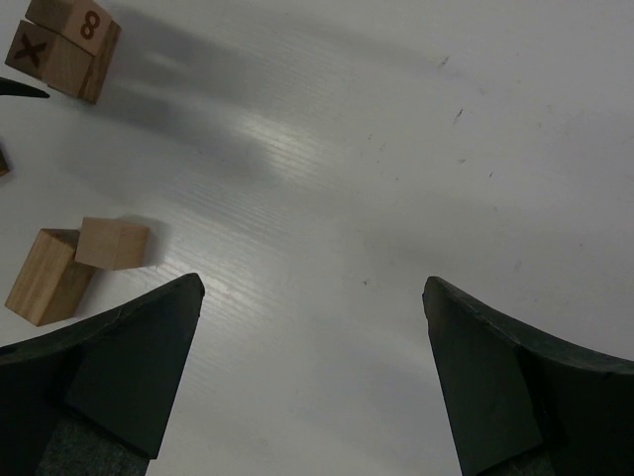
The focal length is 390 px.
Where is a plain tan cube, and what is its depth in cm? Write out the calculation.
Pixel: (111, 243)
Opposite edges: (107, 269), (117, 221)
Size in pixels = sqrt((117 - 107)^2 + (269 - 221)^2) = 49 px
Real size ≈ 3.2 cm
Distance = focal length * real size / size in pixels = 390 * 3.2 / 49 = 25.5 cm
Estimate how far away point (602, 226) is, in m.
0.237
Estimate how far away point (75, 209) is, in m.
0.283
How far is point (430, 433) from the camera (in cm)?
25.0
